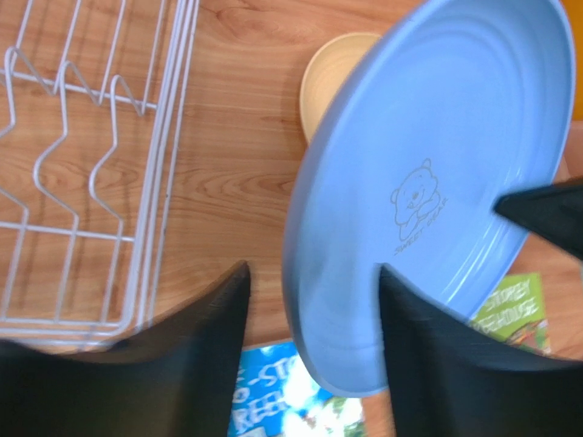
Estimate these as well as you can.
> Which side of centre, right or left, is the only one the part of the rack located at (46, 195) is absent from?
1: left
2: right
2: right
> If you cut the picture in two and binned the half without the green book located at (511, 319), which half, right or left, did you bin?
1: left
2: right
1: left
